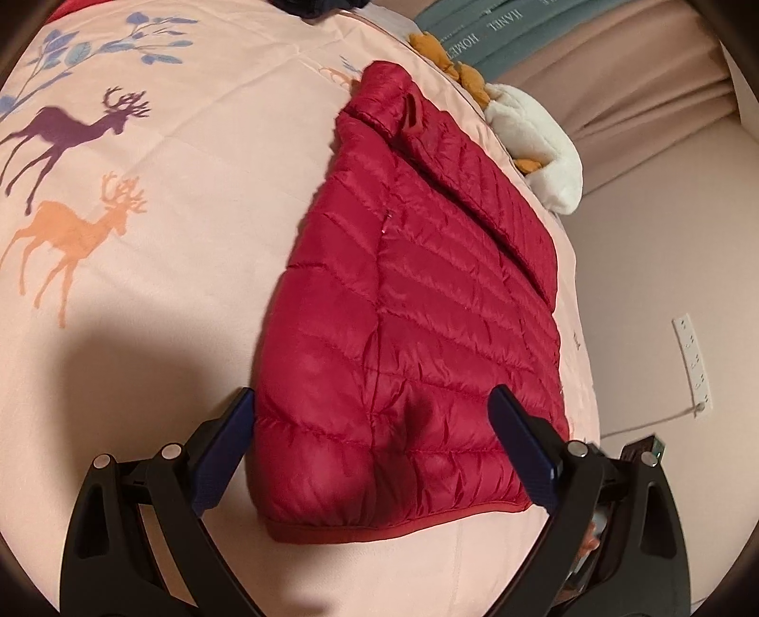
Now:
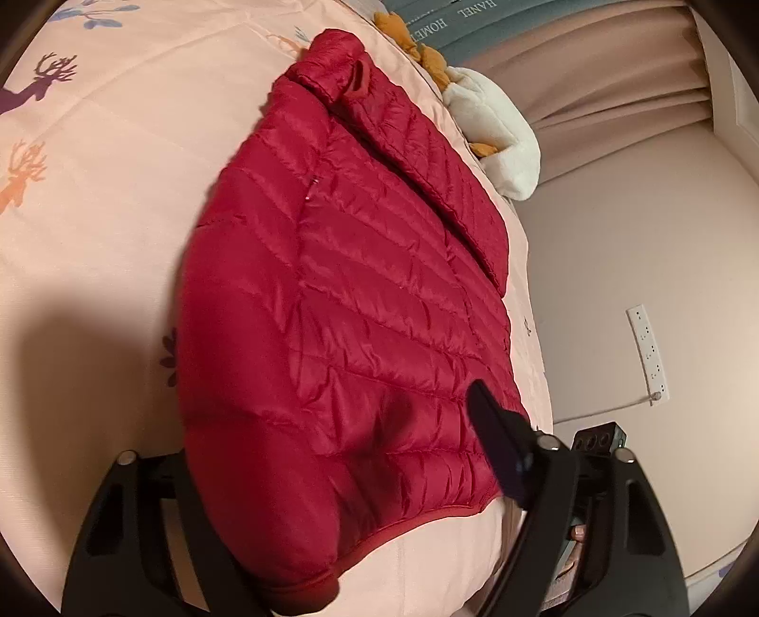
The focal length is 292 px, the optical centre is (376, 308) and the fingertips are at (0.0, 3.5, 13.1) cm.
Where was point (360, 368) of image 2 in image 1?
[433, 379]
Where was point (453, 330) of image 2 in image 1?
[510, 345]
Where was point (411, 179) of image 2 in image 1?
[467, 206]
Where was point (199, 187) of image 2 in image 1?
[292, 222]
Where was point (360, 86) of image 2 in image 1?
[415, 121]
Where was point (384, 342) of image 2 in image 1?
[453, 357]
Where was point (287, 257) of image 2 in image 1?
[366, 290]
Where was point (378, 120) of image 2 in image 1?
[434, 153]
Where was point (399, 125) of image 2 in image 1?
[453, 156]
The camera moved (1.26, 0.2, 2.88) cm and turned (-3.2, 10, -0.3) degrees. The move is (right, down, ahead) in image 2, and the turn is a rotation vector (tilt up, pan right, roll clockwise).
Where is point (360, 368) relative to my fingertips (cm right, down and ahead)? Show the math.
In image 1: (433, 379)
Lens distortion: too large to triangulate
Depth by eye ≈ 12.9 cm
Right of the camera = (x − centre x) × depth / focal length = (360 − 376) × 12.9 / 292 = -0.7 cm
Down from the camera = (y − centre y) × depth / focal length = (368 − 308) × 12.9 / 292 = 2.7 cm
From the fingertips = (right, down, depth) − fingertips = (-0.7, 2.7, 12.9) − (0.0, 3.5, 13.1) = (-0.7, -0.8, -0.2) cm
Would the fingertips close on that exact spot? yes
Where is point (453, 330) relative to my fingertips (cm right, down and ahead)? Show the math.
In image 1: (510, 345)
Lens distortion: small
Corrected for the turn = (510, 345) rotated by (3.2, -10, 0.3) degrees = (452, 327)
Disparity in y = 327 − 330 = -3 px, too small to triangulate
Depth by eye ≈ 20.6 cm
Right of the camera ≈ 5.6 cm
Down from the camera ≈ 1.6 cm
From the fingertips = (right, down, depth) − fingertips = (5.6, 1.6, 20.6) − (0.0, 3.5, 13.1) = (5.6, -1.9, 7.5) cm
Would the fingertips close on that exact spot? no
